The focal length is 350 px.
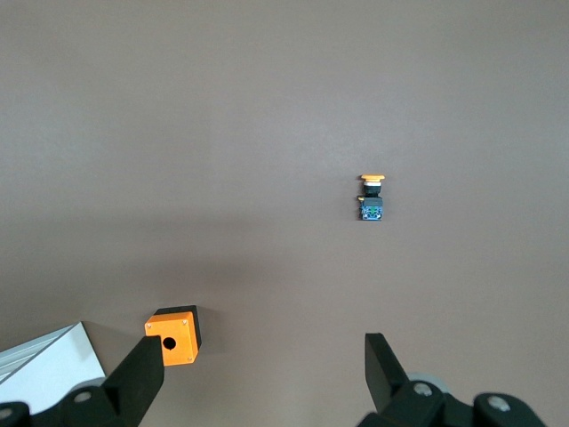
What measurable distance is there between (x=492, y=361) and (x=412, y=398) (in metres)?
0.682

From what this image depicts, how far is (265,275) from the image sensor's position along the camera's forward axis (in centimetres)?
61.5

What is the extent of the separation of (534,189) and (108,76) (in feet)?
2.499

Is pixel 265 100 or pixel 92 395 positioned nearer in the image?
pixel 92 395

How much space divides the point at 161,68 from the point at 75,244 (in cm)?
34.0

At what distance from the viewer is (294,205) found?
23.69 inches

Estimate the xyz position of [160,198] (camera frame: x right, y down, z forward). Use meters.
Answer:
(-0.219, -0.028, 0.597)

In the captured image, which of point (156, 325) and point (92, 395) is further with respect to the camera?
point (156, 325)

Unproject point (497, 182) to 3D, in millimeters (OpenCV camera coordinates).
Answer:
(371, -57, 601)

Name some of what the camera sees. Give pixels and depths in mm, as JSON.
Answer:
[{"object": "orange box", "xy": [174, 334], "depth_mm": 563}, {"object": "button", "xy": [371, 197], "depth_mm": 586}]

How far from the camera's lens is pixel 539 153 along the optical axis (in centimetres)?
59.6

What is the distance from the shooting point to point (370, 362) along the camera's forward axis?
0.141 metres

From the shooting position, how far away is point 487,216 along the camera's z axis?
60.8 centimetres

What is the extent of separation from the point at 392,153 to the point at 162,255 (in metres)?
0.441

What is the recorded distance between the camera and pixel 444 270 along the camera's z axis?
0.620 m

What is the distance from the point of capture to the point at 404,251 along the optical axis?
0.614m

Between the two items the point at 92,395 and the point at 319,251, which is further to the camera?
the point at 319,251

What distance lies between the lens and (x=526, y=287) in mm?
625
